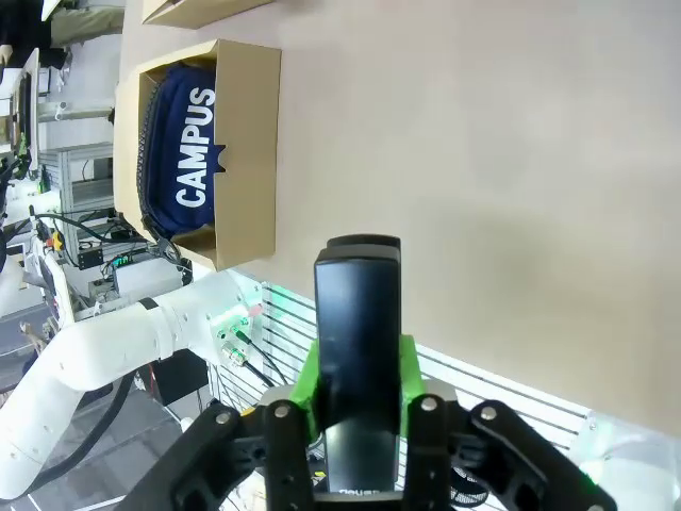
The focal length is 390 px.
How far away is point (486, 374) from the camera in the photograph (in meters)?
0.327

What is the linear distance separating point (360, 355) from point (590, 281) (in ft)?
0.785

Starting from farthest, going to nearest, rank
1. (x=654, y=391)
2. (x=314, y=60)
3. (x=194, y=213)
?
(x=194, y=213) > (x=314, y=60) > (x=654, y=391)

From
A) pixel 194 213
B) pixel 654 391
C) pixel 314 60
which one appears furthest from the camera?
pixel 194 213

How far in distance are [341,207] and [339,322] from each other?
10.28 inches

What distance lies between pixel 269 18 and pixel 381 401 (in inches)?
15.69

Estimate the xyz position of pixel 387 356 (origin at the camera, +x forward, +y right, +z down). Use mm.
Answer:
(116, 15, 29)

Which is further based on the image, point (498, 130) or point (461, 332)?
point (461, 332)

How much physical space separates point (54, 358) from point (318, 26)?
53.5 cm

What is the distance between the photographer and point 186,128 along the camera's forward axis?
1.251ft

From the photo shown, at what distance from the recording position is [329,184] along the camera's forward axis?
0.369 m

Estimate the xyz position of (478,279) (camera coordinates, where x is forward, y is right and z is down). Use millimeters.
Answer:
(312, 117, 15)

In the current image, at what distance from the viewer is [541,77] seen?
24.1 cm

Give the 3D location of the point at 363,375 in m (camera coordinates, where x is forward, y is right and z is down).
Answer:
(0.117, 0.007, 0.036)

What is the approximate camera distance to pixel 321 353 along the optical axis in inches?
4.69

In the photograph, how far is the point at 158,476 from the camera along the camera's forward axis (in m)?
0.075

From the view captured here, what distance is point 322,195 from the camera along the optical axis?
1.233ft

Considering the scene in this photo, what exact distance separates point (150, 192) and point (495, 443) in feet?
1.287

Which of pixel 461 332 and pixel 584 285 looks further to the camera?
pixel 461 332

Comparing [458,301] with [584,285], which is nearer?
[584,285]

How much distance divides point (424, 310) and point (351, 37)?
0.264 metres

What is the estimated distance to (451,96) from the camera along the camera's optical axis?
0.933ft

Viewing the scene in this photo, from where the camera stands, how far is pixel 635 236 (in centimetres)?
23.1
